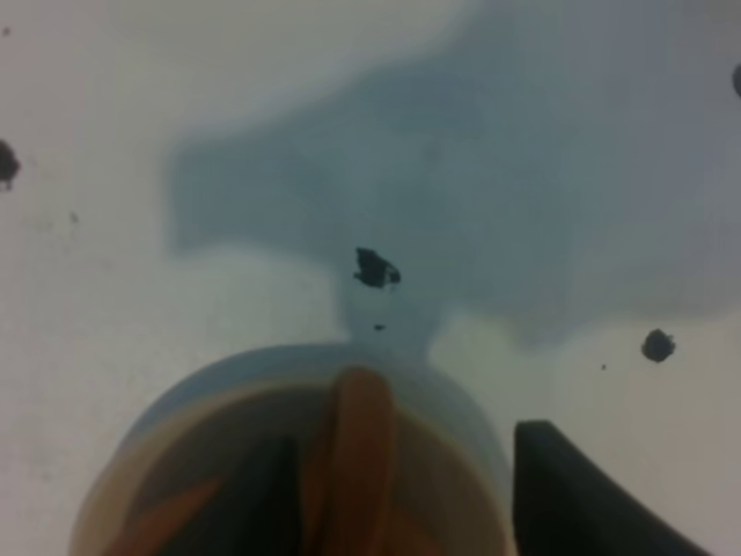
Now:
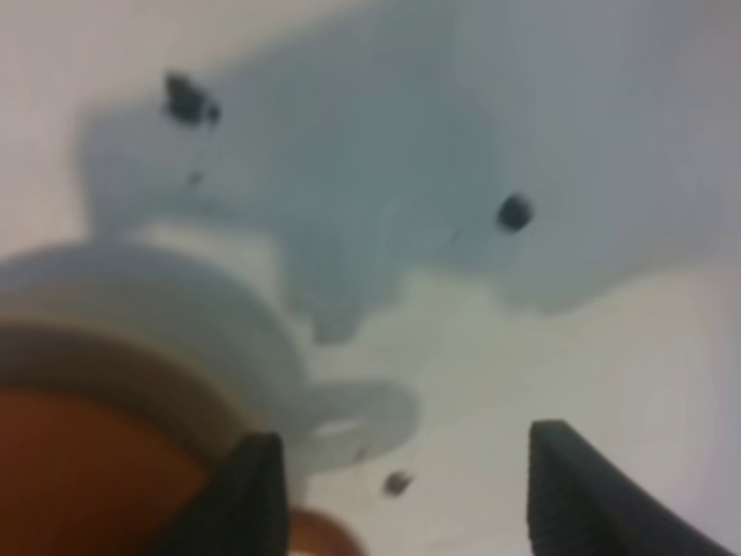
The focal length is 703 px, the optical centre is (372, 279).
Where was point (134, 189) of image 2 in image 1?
[330, 343]
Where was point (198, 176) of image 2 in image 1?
[381, 330]
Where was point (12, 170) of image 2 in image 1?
[236, 333]
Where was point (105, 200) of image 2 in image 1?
[307, 353]
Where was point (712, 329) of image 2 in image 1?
out of view
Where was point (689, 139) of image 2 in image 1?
out of view
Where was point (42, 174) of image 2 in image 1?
[259, 335]
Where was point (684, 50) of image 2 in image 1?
out of view
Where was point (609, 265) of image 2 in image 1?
out of view
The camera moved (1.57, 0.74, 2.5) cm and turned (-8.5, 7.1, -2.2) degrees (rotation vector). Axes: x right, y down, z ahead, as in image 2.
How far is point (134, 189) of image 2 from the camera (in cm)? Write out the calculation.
Same point in image 1: (330, 343)
Lens distortion: small
Corrected for the turn = (330, 343) rotated by (8.5, -7.1, 2.2) degrees = (241, 235)
Disparity in x = 241 - 134 = 107 px
Pixels from centre = 241 - 372 = -131 px
Depth = (focal length · move right - pixels from centre · move ahead) / disparity = (703 · 1.57 - (-131) · 2.5) / 107 = (1103.71 - (-327.5)) / 107 = 1431.21 / 107 = 13.4 cm
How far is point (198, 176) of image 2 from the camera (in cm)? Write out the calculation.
Same point in image 1: (381, 330)
Lens distortion: small
Corrected for the turn = (381, 330) rotated by (8.5, -7.1, 2.2) degrees = (293, 224)
Disparity in x = 293 - 198 = 95 px
Pixels from centre = 293 - 372 = -79 px
Depth = (focal length · move right - pixels from centre · move ahead) / disparity = (703 · 1.57 - (-79) · 2.5) / 95 = (1103.71 - (-197.5)) / 95 = 1301.21 / 95 = 13.7 cm
